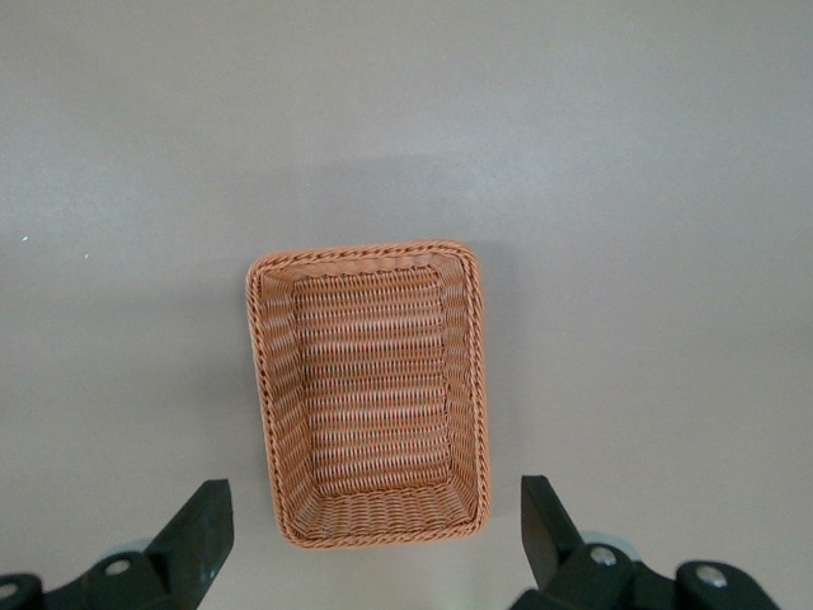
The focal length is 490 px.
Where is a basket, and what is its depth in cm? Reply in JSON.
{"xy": [369, 331], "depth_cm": 57.2}
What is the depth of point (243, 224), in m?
0.558
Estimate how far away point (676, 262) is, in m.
0.568
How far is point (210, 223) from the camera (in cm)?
55.7
